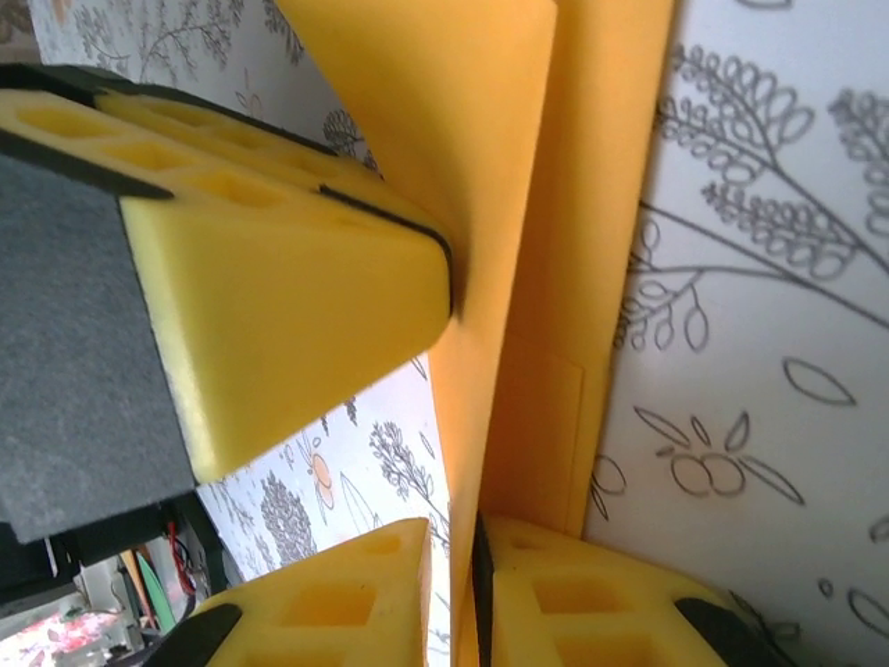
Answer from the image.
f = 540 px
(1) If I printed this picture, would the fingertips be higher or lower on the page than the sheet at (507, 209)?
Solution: lower
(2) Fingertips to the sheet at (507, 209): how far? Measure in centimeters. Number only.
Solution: 5.7
